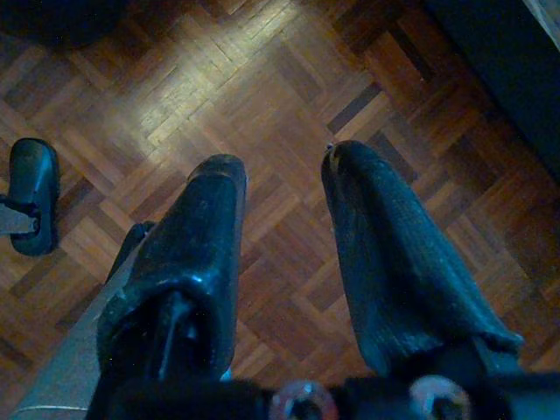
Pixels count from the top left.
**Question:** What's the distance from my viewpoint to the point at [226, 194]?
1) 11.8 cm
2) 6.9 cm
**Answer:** 2

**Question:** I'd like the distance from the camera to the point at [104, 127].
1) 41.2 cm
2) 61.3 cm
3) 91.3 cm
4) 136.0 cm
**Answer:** 2

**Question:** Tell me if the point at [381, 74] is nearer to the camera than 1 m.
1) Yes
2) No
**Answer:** 1

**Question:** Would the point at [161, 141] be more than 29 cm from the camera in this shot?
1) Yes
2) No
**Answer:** 1

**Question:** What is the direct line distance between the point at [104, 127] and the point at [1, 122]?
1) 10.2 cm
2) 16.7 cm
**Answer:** 2

